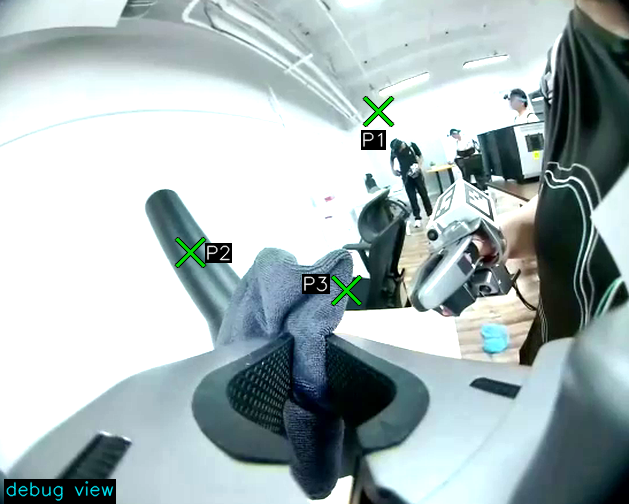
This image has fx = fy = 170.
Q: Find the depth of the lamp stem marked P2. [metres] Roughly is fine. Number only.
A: 0.13
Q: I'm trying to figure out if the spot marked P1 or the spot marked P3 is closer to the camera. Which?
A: spot marked P3
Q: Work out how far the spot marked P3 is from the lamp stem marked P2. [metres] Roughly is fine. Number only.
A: 0.13
